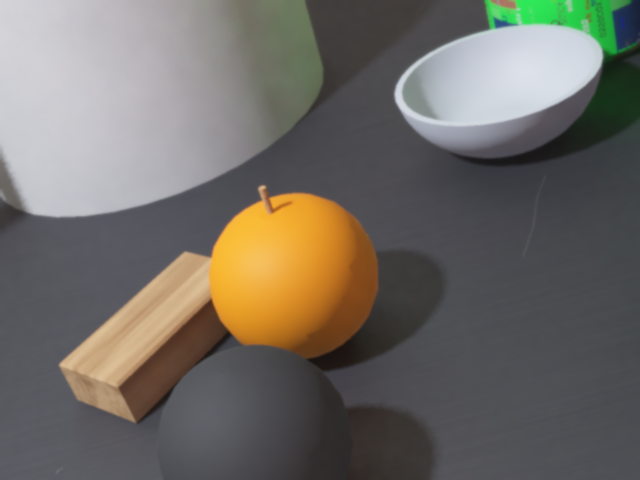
Input: The bowl near (x=501, y=89): less than 90 cm from camera?
[1] Yes
[2] No
Output: [1] Yes
Input: Looking at this photo, what's the depth of the block near (x=148, y=342)?
[1] 78.6 cm
[2] 17.9 cm
[3] 8.6 cm
[4] 37.5 cm
Output: [4] 37.5 cm
Input: From the camera, how far is the surface at (x=215, y=149)?
[1] 24.0 cm
[2] 50.2 cm
Output: [2] 50.2 cm
Input: Report the point-to-point distance between the bowl near (x=501, y=89) and the block near (x=148, y=342).
[1] 21.2 cm
[2] 35.5 cm
Output: [1] 21.2 cm
Input: distance camera the surface at (x=103, y=107)
[1] 47.5 cm
[2] 33.3 cm
Output: [1] 47.5 cm
Input: How far away does the surface at (x=610, y=33) sit from the point where this was shot?
[1] 12.0 cm
[2] 24.0 cm
[3] 48.0 cm
Output: [3] 48.0 cm
Input: Checking: how far is the surface at (x=470, y=46) from the surface at (x=215, y=149)?
[1] 8.4 cm
[2] 13.1 cm
Output: [2] 13.1 cm
Input: camera to the surface at (x=33, y=99) distance pls
[1] 47.6 cm
[2] 23.5 cm
Output: [1] 47.6 cm
